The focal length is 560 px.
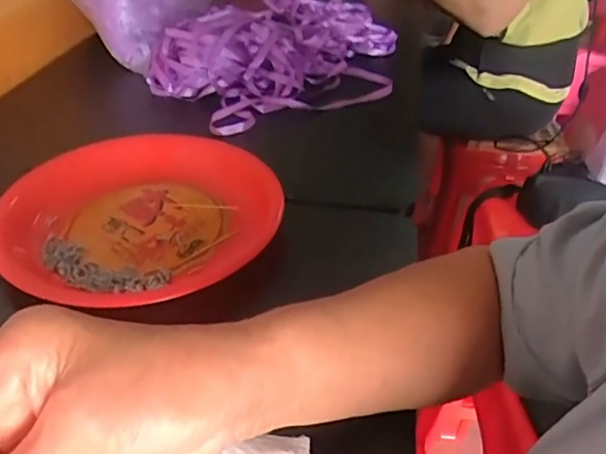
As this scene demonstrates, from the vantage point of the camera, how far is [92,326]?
0.213m

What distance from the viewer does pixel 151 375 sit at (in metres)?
0.205

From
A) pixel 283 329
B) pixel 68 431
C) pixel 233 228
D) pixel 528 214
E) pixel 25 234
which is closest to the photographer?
pixel 68 431

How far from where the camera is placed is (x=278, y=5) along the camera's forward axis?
0.939m

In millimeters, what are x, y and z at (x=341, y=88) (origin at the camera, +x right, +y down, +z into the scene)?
(52, -183, 739)

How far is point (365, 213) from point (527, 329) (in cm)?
23.3

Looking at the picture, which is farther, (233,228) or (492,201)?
(492,201)

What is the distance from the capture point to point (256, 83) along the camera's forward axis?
27.51 inches

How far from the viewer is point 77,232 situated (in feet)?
1.619

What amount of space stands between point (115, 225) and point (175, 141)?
10.6 cm

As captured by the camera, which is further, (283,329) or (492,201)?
(492,201)

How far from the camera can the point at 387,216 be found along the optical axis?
0.518m

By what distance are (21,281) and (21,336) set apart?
0.222m

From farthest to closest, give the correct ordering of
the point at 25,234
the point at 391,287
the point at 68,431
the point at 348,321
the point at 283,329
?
the point at 25,234, the point at 391,287, the point at 348,321, the point at 283,329, the point at 68,431

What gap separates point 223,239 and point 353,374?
230mm

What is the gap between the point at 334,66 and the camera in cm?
76.5

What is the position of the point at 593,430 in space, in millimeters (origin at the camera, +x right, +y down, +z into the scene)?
(131, 92, 246)

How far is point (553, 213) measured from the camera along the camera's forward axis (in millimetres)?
955

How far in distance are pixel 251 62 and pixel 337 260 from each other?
0.283 m

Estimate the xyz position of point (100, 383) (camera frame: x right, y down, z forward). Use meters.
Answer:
(-0.068, 0.053, 0.195)

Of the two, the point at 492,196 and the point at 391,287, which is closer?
the point at 391,287

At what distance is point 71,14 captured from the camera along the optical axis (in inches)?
30.34

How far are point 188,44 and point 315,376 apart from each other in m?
0.528
